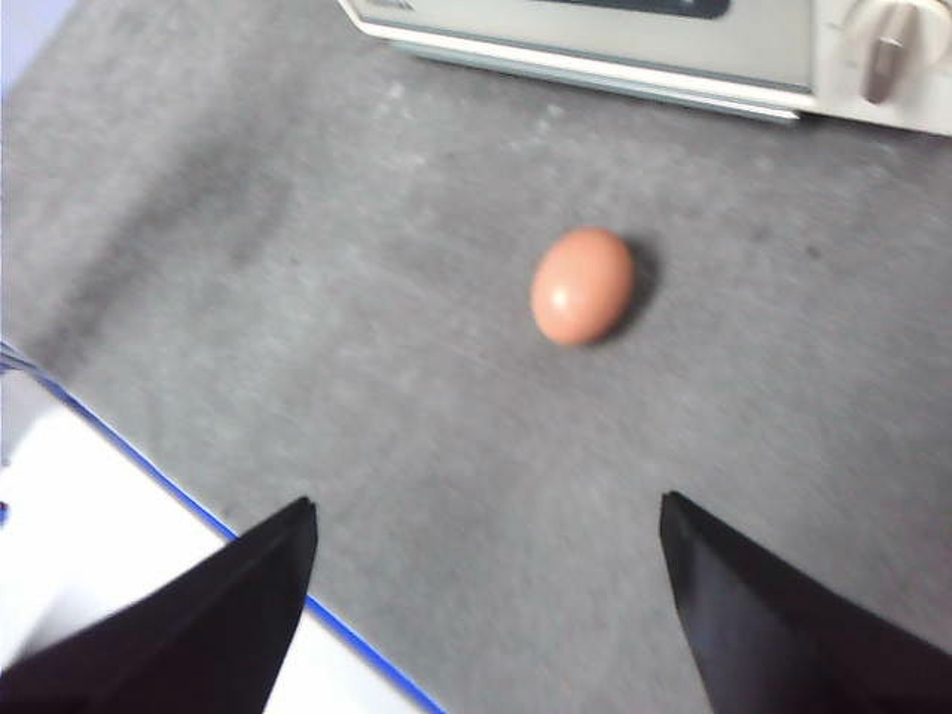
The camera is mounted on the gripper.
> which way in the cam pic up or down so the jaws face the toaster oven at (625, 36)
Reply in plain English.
Up, in the image.
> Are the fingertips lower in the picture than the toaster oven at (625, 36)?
Yes.
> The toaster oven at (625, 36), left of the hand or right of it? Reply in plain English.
That's right.
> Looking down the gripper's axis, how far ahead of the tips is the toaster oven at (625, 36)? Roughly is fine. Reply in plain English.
About 262 mm along the axis.
